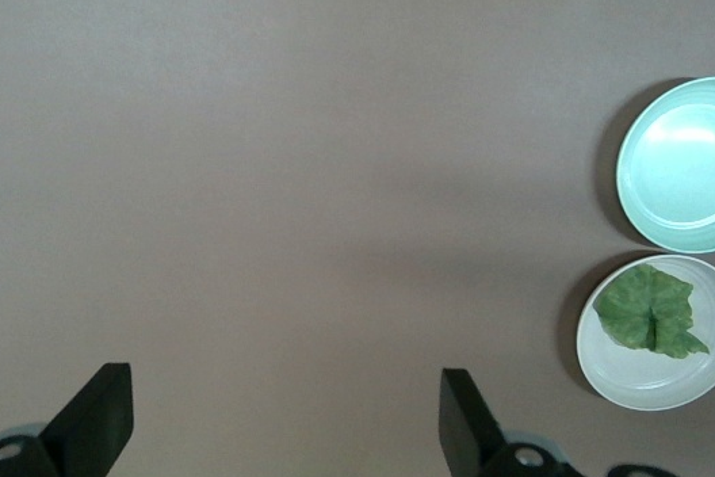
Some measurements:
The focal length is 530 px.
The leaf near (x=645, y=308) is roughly 10.2 cm across.
